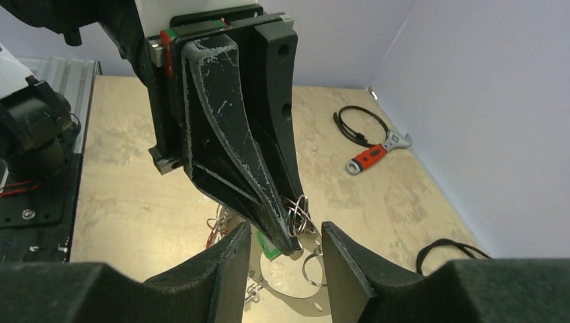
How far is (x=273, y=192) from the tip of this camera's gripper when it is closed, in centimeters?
2.0

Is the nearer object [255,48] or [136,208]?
[255,48]

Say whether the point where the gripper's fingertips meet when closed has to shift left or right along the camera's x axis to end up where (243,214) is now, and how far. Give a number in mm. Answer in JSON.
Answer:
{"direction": "left", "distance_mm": 28}

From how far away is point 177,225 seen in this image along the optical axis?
448mm

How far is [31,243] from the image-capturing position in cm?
37.2

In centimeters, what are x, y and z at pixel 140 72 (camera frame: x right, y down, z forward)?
(-9.1, -5.6, 17.5)

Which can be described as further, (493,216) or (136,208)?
(493,216)

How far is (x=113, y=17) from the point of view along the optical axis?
0.18 m

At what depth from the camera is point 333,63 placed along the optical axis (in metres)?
0.82

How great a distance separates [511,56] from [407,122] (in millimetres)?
278

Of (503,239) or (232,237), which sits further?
(503,239)

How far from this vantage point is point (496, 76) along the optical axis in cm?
58.9

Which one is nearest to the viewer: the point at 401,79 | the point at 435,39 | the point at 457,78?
the point at 457,78

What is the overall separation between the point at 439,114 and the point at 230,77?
27.69 inches

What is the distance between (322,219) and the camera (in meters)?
0.53

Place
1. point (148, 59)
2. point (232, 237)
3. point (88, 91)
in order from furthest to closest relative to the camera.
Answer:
point (88, 91), point (148, 59), point (232, 237)

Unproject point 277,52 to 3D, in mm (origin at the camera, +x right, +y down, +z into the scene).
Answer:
(-6, -56, 145)

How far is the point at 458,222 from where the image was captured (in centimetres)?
62.8

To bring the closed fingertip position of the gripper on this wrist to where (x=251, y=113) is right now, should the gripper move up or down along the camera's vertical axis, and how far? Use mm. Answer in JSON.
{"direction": "up", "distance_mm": 56}

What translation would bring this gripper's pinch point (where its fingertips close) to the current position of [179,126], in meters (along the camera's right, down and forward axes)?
(-0.058, -0.047, 0.009)

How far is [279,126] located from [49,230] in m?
0.41

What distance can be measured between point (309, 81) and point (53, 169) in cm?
63.5

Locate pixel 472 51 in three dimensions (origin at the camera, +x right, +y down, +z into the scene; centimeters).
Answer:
(39.6, -24.8, 63.0)

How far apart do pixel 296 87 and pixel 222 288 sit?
754 mm

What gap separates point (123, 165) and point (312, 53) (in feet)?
1.76

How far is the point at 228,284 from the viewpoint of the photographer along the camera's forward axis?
85 mm

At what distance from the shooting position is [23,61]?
0.58 metres
